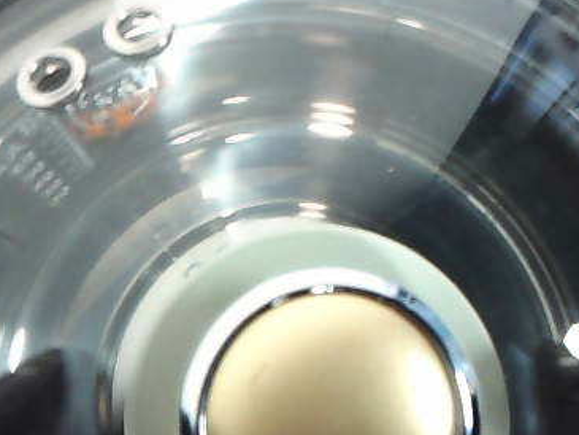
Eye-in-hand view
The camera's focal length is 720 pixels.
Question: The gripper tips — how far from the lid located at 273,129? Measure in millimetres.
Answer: 72 mm.

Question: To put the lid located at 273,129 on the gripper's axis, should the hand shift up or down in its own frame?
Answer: Up.

